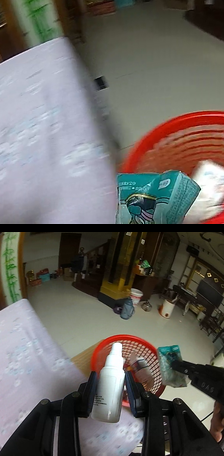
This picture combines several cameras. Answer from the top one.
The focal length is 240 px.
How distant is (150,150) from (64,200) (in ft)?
0.389

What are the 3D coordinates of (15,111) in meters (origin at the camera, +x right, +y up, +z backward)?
(-0.207, 0.012, -0.490)

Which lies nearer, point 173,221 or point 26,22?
point 173,221

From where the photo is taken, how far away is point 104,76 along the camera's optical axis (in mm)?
2120

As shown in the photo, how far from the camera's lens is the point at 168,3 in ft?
11.655

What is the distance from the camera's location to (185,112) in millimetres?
1507

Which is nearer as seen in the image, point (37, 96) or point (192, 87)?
point (37, 96)

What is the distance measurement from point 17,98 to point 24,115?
0.093 m

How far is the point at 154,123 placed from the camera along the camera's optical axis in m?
1.487

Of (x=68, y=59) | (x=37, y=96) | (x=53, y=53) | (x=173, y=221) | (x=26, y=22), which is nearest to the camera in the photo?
(x=173, y=221)

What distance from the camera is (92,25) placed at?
3580mm

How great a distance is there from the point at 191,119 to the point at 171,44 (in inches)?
90.01

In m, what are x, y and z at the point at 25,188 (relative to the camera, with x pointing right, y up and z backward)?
(-0.124, -0.099, -0.306)

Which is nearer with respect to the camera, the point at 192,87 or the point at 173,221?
the point at 173,221

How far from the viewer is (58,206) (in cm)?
26.3

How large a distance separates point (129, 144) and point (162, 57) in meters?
1.130

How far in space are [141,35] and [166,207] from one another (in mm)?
2813

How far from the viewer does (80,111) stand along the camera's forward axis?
40.8 centimetres

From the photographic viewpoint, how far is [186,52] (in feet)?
7.184

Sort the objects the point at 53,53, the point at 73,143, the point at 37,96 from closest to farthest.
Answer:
the point at 73,143, the point at 37,96, the point at 53,53

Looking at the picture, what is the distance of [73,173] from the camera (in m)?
0.296

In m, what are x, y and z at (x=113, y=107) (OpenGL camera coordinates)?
(0.009, 0.029, -1.716)

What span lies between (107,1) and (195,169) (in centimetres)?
427.4
